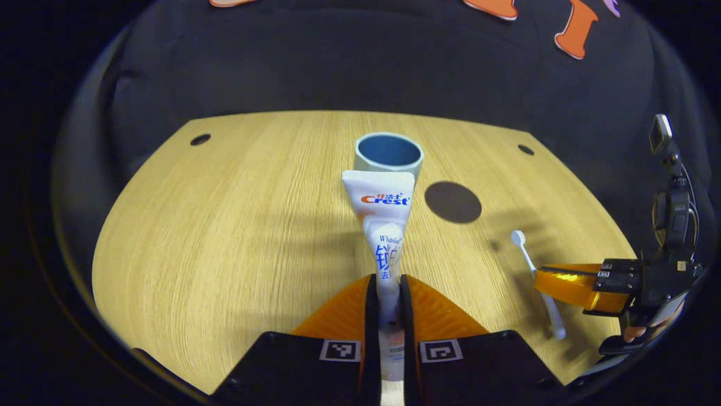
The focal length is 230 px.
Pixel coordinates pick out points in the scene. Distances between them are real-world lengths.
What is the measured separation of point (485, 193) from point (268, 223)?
33.5 cm

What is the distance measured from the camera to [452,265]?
0.234m

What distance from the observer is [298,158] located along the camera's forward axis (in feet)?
1.231

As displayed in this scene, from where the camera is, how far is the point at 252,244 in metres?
0.243

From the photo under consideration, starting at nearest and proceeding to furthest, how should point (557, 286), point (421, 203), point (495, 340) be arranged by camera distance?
point (495, 340) < point (557, 286) < point (421, 203)

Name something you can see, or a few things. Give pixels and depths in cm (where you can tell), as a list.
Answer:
- pale blue cup (389, 156): 27.7 cm
- coaster (453, 201): 30.9 cm
- wooden desktop (235, 214): 27.3 cm
- toothbrush (532, 270)
- white toothpaste tube (383, 214): 14.2 cm

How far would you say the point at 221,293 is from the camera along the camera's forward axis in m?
0.193

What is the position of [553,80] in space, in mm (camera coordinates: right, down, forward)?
(554, -410, 367)

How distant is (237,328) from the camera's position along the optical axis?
166 mm

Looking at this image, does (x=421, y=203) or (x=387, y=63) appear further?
(x=387, y=63)

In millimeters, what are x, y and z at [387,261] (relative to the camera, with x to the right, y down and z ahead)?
(16, 41, 133)

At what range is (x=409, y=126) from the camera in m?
0.490

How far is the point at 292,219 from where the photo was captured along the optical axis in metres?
0.275

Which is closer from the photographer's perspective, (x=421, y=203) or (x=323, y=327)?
(x=323, y=327)

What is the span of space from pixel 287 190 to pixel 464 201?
10.36 inches

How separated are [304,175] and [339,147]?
10.6 centimetres

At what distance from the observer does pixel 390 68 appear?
0.428 meters
